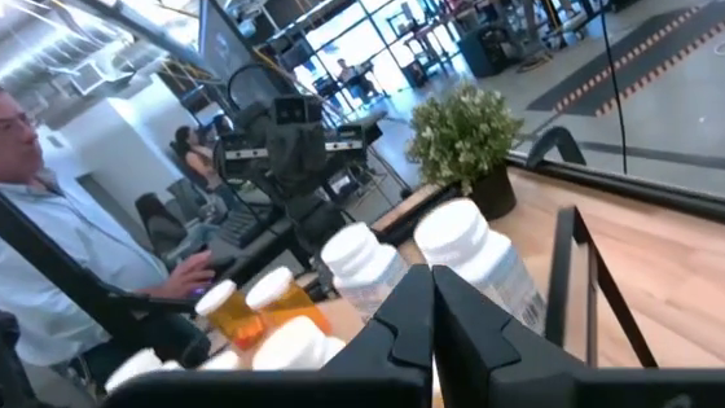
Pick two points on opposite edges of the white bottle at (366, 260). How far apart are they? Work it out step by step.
Real span ≈ 4.9 cm
Edge pixels: (338, 290), (383, 244)
Apparent span = √((383 − 338)² + (290 − 244)²) = 64 px
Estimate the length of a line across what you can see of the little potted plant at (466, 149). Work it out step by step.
Real span ≈ 14.3 cm
Edge pixels: (410, 145), (507, 153)
Apparent span = √((507 − 410)² + (153 − 145)²) = 97 px
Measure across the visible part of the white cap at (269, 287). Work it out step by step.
Real span ≈ 4.5 cm
Edge pixels: (250, 307), (289, 269)
Apparent span = √((289 − 250)² + (307 − 269)²) = 54 px
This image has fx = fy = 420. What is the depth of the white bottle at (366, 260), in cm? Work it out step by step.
Depth = focal length × real span ÷ apparent span = 420 × 4.9 ÷ 64 = 32.2 cm
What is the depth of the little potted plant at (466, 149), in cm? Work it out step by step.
Depth = focal length × real span ÷ apparent span = 420 × 14.3 ÷ 97 = 61.9 cm
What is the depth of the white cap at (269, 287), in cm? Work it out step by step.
Depth = focal length × real span ÷ apparent span = 420 × 4.5 ÷ 54 = 35.0 cm
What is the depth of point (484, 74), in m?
5.09
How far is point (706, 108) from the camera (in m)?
2.14
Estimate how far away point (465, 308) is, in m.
0.08
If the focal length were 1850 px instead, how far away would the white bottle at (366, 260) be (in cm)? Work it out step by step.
Depth = focal length × real span ÷ apparent span = 1850 × 4.9 ÷ 64 = 141.6 cm
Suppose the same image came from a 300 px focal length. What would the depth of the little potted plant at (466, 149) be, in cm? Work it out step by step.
Depth = focal length × real span ÷ apparent span = 300 × 14.3 ÷ 97 = 44.2 cm
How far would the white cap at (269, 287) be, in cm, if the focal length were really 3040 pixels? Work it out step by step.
Depth = focal length × real span ÷ apparent span = 3040 × 4.5 ÷ 54 = 253.3 cm
